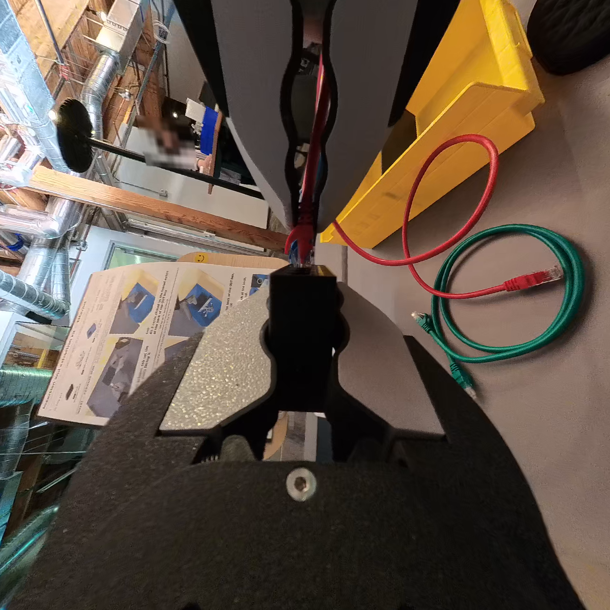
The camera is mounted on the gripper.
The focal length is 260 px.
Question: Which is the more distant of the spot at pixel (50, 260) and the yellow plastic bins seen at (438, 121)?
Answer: The spot at pixel (50, 260)

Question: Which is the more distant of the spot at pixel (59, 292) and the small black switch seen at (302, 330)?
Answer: The spot at pixel (59, 292)

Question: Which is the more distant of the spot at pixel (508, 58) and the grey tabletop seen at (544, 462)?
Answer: The spot at pixel (508, 58)

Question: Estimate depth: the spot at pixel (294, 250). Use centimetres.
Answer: 13.3 cm

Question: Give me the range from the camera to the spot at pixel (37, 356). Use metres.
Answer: 3.189 m

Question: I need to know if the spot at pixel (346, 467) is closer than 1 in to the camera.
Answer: No

